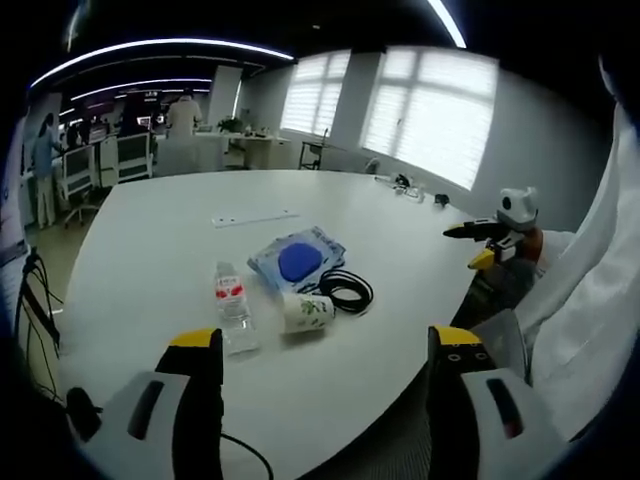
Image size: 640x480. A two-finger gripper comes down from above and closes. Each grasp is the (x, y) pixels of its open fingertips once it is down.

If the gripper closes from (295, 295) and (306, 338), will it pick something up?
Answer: Yes

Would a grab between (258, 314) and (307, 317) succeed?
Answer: No

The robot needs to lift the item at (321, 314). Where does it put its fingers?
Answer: [[280, 325], [335, 320]]

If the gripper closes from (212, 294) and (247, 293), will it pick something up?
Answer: Yes

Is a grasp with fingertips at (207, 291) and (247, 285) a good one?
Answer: Yes

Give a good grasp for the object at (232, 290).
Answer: [[210, 293], [245, 287]]

